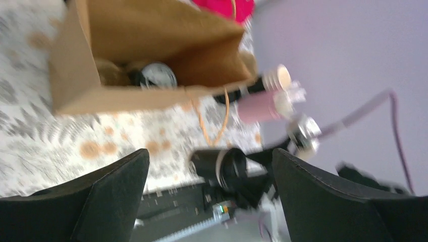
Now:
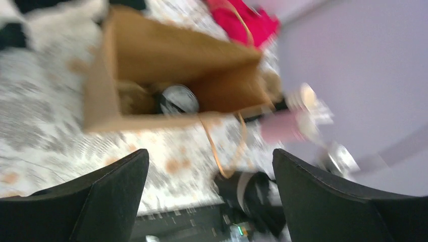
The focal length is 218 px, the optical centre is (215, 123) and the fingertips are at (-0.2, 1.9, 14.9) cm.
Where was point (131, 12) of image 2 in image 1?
out of view
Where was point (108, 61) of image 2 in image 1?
[84, 28]
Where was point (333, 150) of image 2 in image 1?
[303, 122]
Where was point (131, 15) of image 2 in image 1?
out of view
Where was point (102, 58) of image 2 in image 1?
[78, 24]
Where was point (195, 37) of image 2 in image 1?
[174, 6]
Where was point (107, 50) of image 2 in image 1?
[83, 16]
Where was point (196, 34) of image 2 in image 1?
[175, 3]
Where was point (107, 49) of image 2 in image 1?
[83, 14]
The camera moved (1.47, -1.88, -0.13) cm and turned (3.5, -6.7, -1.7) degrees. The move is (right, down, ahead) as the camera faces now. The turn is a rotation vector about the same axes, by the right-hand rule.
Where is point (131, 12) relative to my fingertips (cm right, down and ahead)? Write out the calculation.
Same point in image 1: out of view, so can't triangulate
Estimated depth ≈ 24.3 cm
Right of the camera = (x − centre x) × depth ÷ focal length = (131 − 215) × 24.3 ÷ 218 = -9.4 cm
Down from the camera = (y − centre y) × depth ÷ focal length = (12 − 123) × 24.3 ÷ 218 = -12.4 cm
From the fingertips = (right, down, depth) − fingertips = (-9.4, -12.4, 24.3) − (-0.2, 1.9, 14.9) = (-9.2, -14.3, 9.4) cm
Between the fingers? no
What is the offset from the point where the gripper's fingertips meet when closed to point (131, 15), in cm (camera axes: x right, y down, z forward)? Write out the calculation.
Same point in image 1: out of view, so can't triangulate
Estimated depth ≈ 24.6 cm
Right of the camera ≈ -9.5 cm
Down from the camera ≈ -12.4 cm
From the fingertips = (right, down, depth) − fingertips = (-9.5, -12.4, 24.6) − (-0.2, 1.9, 14.9) = (-9.3, -14.3, 9.7) cm
Between the fingers? no
